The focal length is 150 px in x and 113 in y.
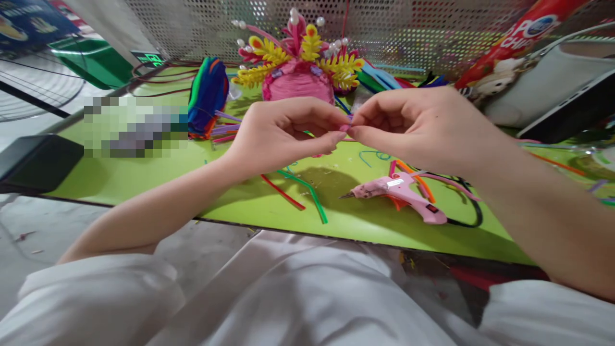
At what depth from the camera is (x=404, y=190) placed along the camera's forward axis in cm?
22.5

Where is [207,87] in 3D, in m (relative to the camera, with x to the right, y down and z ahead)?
(-0.213, -0.237, 0.312)

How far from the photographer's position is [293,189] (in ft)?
0.808

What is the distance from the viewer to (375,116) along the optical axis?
0.457 ft

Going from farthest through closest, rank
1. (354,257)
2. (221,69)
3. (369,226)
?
(221,69)
(354,257)
(369,226)

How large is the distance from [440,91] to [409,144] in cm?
4.7

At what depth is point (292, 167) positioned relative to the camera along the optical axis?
0.906 ft

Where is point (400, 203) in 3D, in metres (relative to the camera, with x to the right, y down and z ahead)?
(0.135, 0.058, 0.226)

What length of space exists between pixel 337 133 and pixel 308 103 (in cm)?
4.0

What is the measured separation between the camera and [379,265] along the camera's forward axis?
11.68 inches

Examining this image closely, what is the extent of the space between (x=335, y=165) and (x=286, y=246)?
0.251 meters

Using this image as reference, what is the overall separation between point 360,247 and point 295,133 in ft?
1.061

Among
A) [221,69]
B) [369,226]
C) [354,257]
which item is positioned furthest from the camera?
[221,69]

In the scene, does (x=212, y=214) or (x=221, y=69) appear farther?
(x=221, y=69)

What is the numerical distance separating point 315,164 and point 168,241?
45.30 inches

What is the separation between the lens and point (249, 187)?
24.8 centimetres

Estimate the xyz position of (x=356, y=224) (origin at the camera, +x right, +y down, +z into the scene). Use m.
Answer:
(0.065, 0.095, 0.214)

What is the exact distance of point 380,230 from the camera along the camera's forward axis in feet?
0.695

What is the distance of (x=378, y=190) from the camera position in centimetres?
22.5

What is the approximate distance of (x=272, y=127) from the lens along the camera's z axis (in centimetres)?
11.7

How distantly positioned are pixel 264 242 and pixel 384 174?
1.028 ft

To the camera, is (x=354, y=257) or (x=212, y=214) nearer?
(x=212, y=214)
